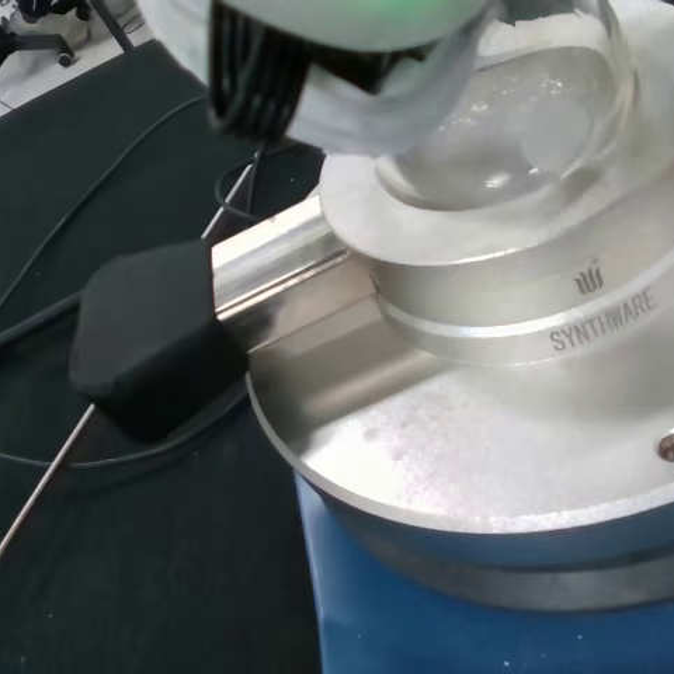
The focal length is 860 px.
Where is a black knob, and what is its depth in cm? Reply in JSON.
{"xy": [145, 337], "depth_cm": 16.6}
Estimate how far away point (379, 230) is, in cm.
15.5
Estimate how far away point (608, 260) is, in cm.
14.3
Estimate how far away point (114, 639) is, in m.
0.270
